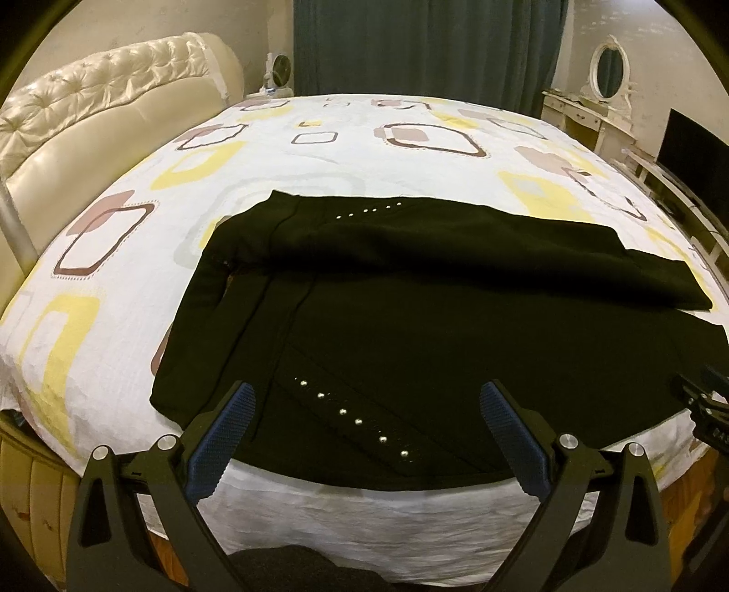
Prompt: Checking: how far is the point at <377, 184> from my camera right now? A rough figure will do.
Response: 40 centimeters from the camera.

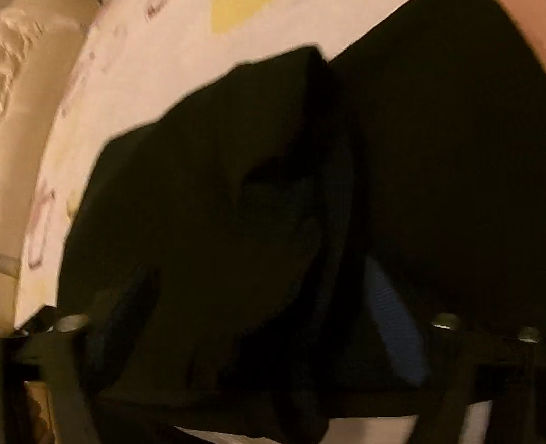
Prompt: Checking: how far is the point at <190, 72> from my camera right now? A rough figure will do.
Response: 31 centimeters from the camera.

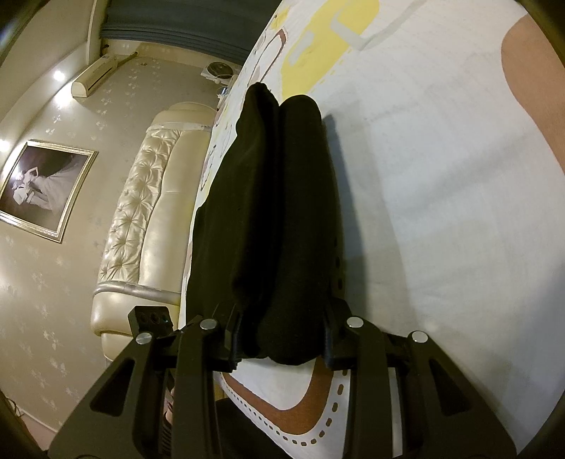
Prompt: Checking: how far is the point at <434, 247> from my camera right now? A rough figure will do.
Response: 6 centimeters from the camera.

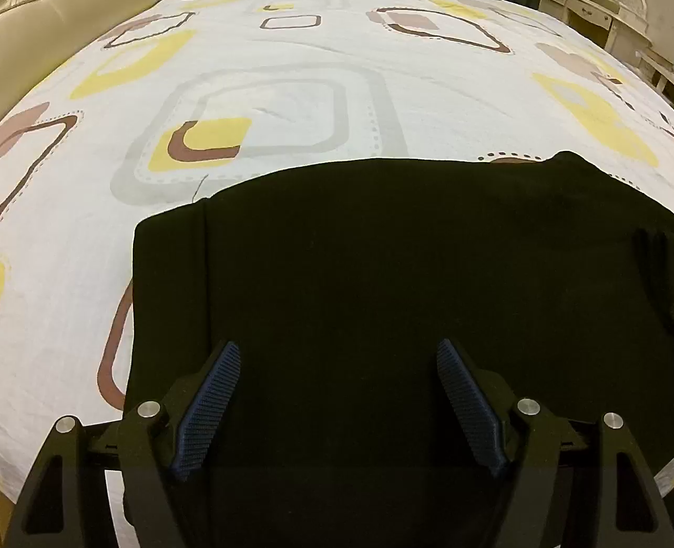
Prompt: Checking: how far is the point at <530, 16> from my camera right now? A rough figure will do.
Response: 80 centimeters from the camera.

